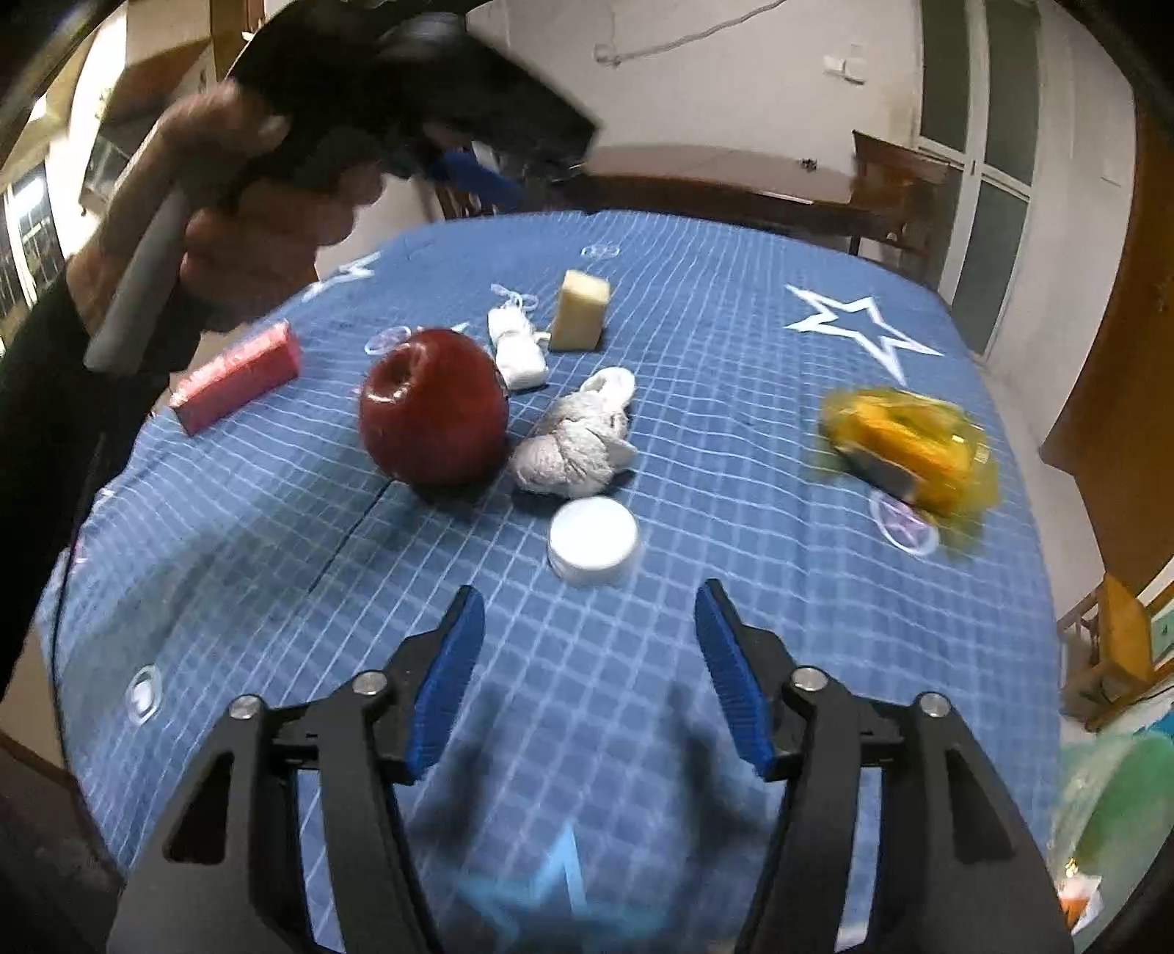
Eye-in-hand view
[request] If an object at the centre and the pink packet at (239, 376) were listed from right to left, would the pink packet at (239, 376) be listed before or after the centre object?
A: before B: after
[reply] B
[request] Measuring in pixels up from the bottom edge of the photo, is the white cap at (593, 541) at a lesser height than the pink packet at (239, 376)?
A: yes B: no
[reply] A
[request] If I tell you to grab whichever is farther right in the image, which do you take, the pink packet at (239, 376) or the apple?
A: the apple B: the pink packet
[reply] A
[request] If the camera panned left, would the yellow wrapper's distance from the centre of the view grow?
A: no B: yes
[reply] B
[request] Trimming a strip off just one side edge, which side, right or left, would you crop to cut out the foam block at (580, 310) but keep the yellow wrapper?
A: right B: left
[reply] B
